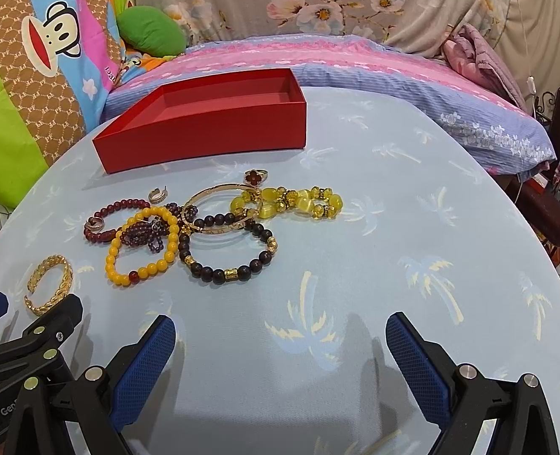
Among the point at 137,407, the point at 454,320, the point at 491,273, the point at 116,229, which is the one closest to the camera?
the point at 137,407

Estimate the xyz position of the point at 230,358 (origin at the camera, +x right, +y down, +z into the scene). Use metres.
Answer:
(-0.025, 0.067, 0.120)

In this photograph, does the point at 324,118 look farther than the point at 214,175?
Yes

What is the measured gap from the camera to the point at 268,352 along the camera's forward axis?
122mm

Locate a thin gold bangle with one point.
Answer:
[216,189]

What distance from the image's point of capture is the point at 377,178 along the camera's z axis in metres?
0.226

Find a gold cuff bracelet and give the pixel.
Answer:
[68,273]

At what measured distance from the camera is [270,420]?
9.7 cm

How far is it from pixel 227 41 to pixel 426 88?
1.014 m

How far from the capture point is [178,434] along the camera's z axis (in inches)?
3.52

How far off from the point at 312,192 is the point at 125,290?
0.512 ft

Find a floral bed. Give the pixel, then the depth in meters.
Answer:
[364,66], 0.535 meters

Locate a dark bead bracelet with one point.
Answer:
(267, 249)

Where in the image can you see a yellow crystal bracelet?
[292,202]

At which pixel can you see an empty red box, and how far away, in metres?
(204,142), 0.256 metres

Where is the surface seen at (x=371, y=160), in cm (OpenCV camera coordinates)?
(9.3, -6.9, 24.9)

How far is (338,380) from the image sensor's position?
10.9 centimetres

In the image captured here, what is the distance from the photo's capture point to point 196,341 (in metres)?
0.128

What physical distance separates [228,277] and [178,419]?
8.8 cm

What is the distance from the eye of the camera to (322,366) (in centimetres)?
11.5

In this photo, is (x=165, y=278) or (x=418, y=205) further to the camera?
(x=418, y=205)

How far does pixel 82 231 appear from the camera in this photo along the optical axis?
0.650ft

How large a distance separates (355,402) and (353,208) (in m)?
0.140
